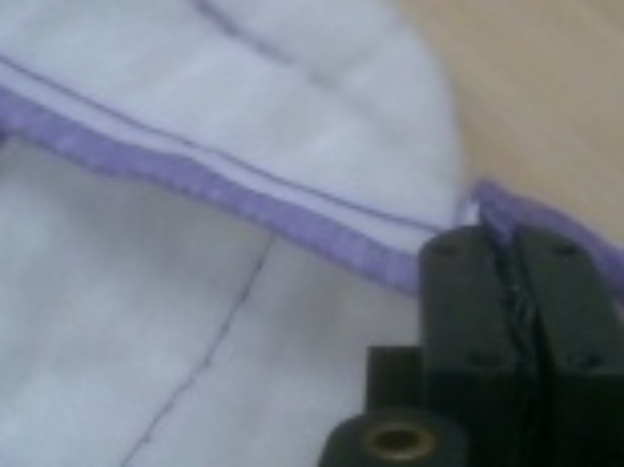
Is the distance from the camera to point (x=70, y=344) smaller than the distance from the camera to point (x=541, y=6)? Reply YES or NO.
YES
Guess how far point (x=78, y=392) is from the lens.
approximately 14.2 centimetres
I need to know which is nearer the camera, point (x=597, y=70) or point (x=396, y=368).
point (x=396, y=368)
